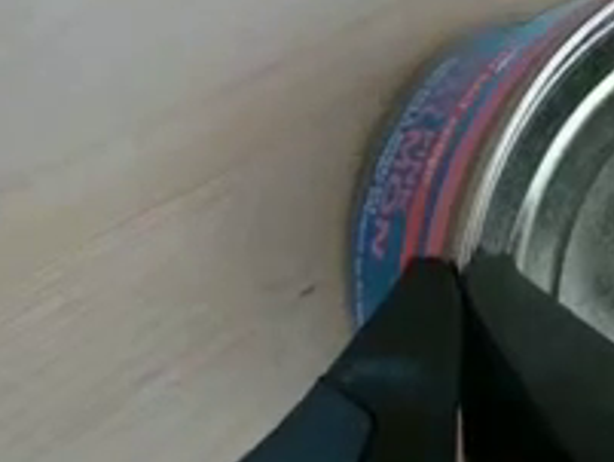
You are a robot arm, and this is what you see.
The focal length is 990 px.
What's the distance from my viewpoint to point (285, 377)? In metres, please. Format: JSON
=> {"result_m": 0.13}
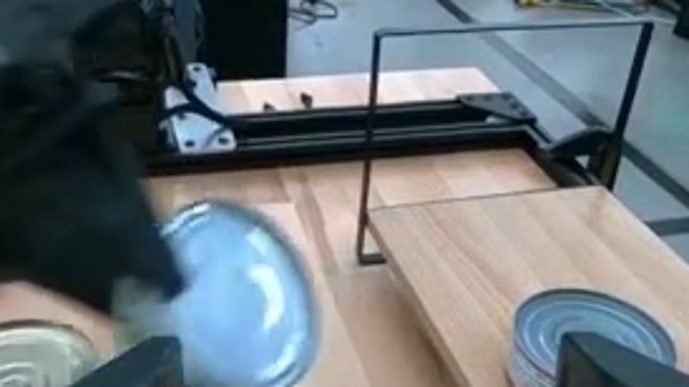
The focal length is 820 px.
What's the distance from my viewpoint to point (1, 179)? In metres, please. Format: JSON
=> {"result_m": 0.27}
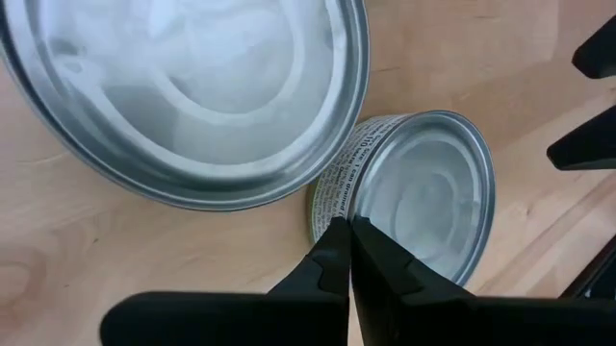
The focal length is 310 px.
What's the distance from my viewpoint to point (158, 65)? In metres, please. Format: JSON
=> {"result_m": 0.07}
